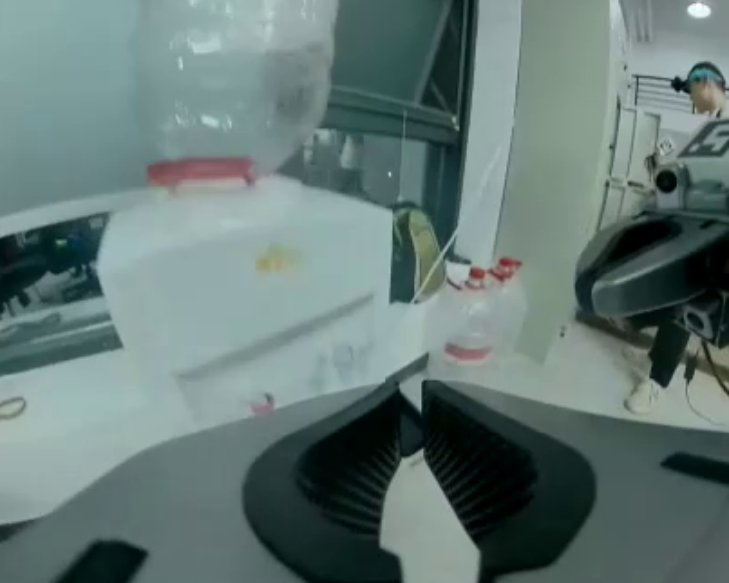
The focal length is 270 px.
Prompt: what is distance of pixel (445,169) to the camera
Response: 1309 mm.

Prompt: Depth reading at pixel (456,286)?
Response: 944 mm.

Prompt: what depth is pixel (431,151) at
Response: 1319 mm.

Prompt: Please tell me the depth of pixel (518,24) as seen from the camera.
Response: 748 mm.

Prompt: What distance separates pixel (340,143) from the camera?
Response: 1045 mm.

